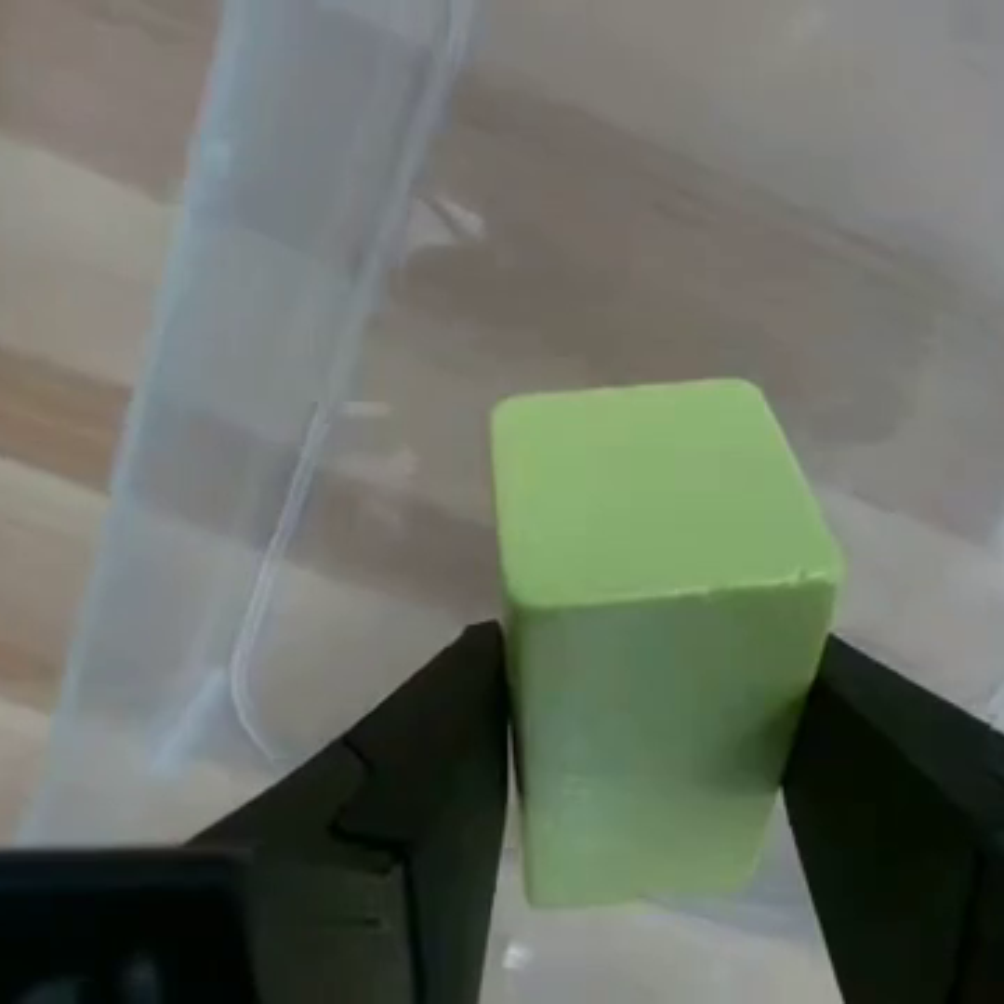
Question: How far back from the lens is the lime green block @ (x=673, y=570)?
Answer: 7.8 centimeters.

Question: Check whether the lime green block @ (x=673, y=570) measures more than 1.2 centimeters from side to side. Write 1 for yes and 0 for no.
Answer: 1

